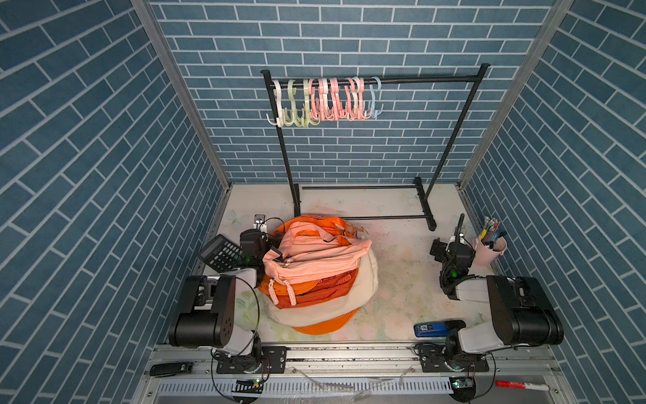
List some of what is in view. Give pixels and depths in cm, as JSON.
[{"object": "black clothes rack", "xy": [295, 188], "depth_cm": 122.1}, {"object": "white plastic hook", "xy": [279, 122], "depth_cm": 72.4}, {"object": "black calculator", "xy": [222, 255], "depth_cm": 95.6}, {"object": "blue black stapler", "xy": [446, 327], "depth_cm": 77.5}]
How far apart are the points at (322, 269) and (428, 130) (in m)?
0.74
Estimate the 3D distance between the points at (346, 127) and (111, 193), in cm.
78.9
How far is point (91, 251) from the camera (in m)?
0.57
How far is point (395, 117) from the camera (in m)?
0.99
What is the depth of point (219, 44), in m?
0.80
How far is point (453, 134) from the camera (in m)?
0.88
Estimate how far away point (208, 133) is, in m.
1.04
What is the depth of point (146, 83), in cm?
75.0
